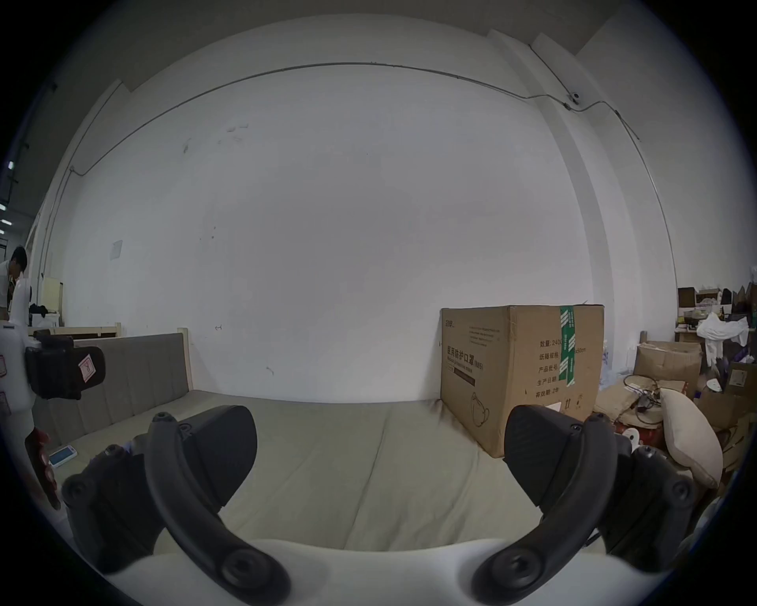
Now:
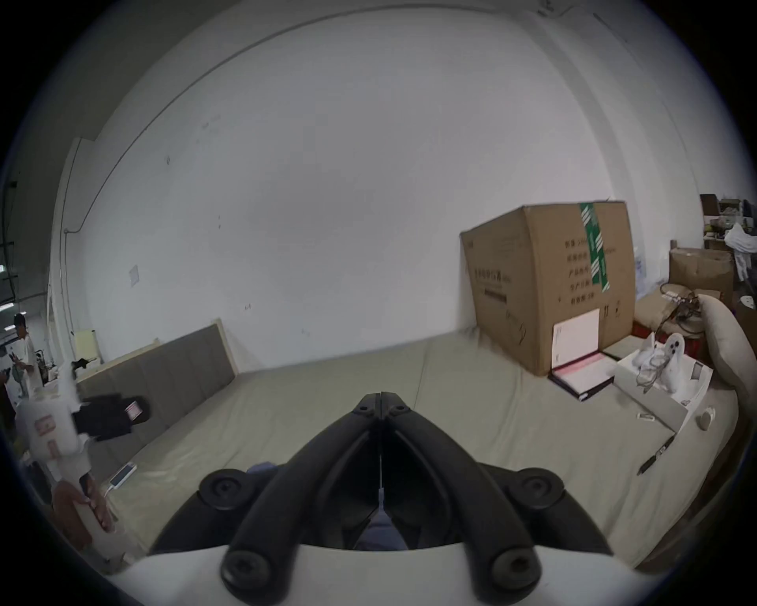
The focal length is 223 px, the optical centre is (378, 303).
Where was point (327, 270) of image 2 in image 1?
[307, 315]
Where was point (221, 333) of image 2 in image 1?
[185, 344]
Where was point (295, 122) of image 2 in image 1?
[316, 159]
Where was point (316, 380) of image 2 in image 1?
[272, 422]
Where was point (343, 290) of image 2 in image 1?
[317, 339]
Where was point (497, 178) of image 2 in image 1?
[487, 262]
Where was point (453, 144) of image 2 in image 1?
[455, 222]
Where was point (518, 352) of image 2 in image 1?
[477, 433]
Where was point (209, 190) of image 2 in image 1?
[215, 196]
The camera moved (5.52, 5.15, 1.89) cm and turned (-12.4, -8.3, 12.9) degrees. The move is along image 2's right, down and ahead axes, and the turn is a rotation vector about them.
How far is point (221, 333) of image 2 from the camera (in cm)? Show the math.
Same point in image 1: (185, 344)
Lens distortion: too large to triangulate
Depth by eye ≈ 120.4 cm
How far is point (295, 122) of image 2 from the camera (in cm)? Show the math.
Same point in image 1: (316, 159)
Lens distortion: too large to triangulate
Depth by eye ≈ 99.4 cm
